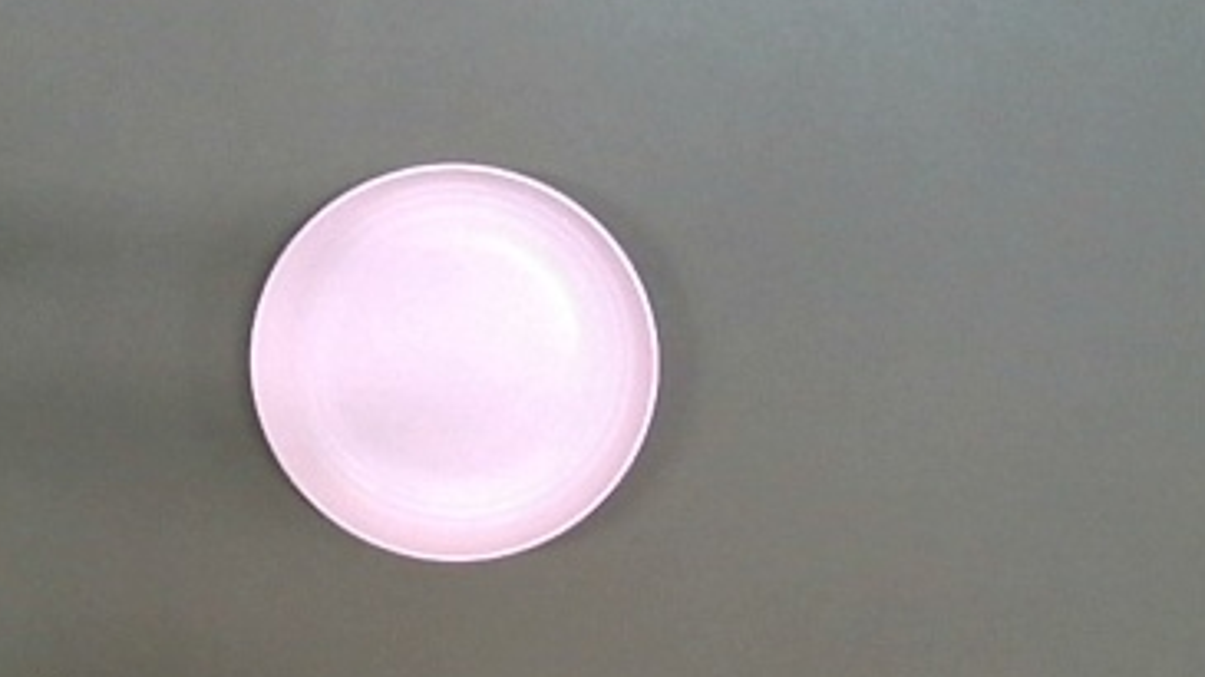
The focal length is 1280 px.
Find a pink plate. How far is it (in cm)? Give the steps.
Location: (450, 361)
Opposite edges: (249, 364), (658, 364)
Size in pixels = 658 − 249 = 409 px
Actual size ≈ 19.9 cm
Distance = focal length × actual size / size in pixels = 1280 × 19.9 / 409 = 62.3 cm
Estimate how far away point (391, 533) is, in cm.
63.8
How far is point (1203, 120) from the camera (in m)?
0.623
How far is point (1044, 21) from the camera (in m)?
0.615
